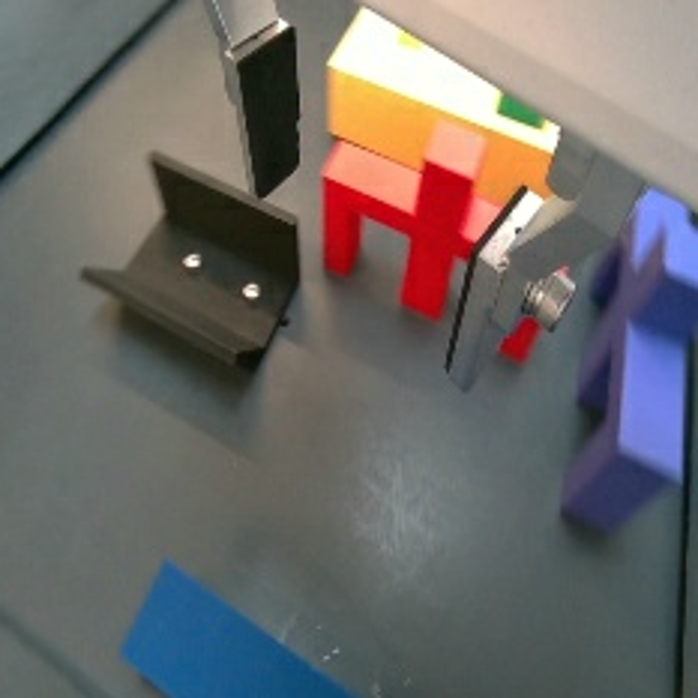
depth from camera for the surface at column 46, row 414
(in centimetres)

29.7 centimetres

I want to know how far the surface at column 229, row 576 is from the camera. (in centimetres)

26.2 centimetres

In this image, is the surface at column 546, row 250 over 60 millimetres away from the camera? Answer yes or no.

Yes

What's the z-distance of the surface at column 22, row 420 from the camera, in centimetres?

29.5 centimetres

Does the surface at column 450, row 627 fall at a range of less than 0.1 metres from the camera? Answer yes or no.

No

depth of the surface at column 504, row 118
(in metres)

0.357 metres

